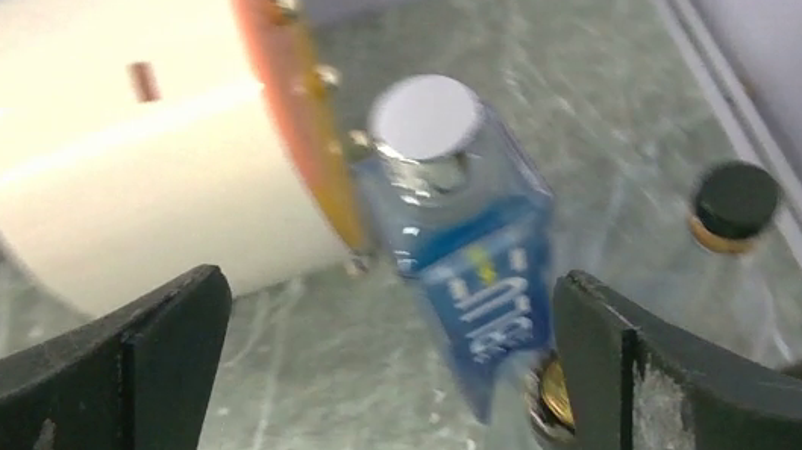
[request] Give the horizontal offset in the image from the fingertips to the blue bottle near x=458, y=200.
[reply] 2.0 centimetres right
[request] How far should I advance the hand so its fingertips are level with the blue bottle near x=458, y=200?
[reply] 5.9 centimetres
